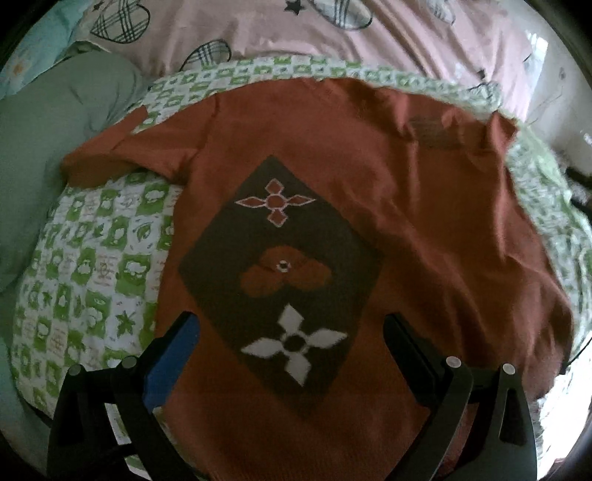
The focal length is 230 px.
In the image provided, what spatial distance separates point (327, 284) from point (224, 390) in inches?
4.27

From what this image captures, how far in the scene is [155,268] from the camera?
7.19 inches

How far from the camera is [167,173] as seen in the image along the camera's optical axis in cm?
22.2

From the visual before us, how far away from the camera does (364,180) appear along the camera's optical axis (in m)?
0.236

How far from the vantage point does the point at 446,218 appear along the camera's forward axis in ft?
0.692

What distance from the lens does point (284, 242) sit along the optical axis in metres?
0.191

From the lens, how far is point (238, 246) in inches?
7.30

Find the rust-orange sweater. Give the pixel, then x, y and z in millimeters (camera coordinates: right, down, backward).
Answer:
[425, 221], at (142, -29, -212)

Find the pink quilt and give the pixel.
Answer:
(389, 48)

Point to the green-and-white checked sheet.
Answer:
(92, 266)

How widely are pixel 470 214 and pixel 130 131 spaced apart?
52.9 centimetres

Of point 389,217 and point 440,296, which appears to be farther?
point 389,217

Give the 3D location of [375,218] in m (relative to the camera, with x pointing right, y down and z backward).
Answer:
(0.080, -0.029, -0.205)

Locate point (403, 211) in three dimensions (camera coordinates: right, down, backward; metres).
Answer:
(0.119, -0.039, -0.220)

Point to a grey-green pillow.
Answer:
[48,147]

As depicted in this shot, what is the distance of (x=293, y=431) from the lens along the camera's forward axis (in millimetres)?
116

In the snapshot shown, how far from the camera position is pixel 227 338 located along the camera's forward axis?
146mm

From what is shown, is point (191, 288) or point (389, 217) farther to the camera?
point (389, 217)

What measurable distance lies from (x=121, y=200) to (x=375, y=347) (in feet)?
1.027

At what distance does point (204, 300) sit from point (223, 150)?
17.4 cm
